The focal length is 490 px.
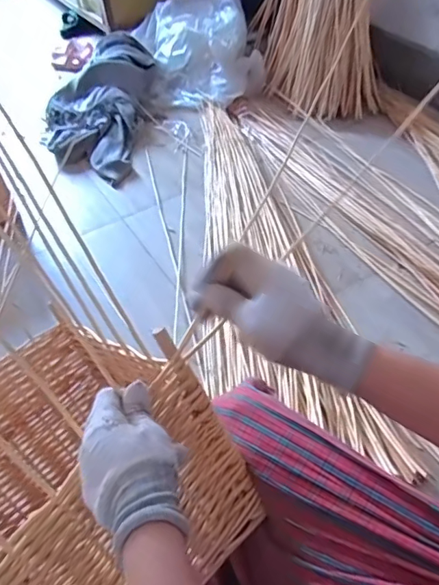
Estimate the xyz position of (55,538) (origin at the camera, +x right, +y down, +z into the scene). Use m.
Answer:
(-0.146, 0.218, 0.412)

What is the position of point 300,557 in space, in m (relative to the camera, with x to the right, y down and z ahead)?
(0.084, 0.275, 0.487)

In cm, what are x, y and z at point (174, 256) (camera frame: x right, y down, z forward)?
(-12.3, -9.6, 134.6)

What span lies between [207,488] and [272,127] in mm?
1448

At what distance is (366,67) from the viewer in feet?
5.650

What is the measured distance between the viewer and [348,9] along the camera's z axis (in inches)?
61.86

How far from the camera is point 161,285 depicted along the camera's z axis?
1291 millimetres

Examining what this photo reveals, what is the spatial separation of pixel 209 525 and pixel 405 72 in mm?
1750

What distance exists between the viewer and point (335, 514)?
1.567 ft

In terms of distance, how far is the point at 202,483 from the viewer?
19.87 inches

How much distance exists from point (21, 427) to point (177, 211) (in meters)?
0.904

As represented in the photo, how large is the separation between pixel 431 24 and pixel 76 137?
1.192 m

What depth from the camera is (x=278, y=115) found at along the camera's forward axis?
1.775 meters

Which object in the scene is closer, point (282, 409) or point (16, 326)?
point (282, 409)

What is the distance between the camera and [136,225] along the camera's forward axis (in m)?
1.432

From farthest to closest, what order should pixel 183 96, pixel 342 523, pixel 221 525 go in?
pixel 183 96 → pixel 221 525 → pixel 342 523

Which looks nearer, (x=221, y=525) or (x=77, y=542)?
(x=77, y=542)

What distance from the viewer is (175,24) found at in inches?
70.72

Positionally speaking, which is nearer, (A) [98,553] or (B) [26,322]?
(A) [98,553]

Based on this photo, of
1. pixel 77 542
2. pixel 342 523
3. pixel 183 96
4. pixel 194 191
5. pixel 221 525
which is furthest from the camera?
pixel 183 96

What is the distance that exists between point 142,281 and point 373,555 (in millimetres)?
956

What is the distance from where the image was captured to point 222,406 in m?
0.579

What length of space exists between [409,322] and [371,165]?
59.7 centimetres
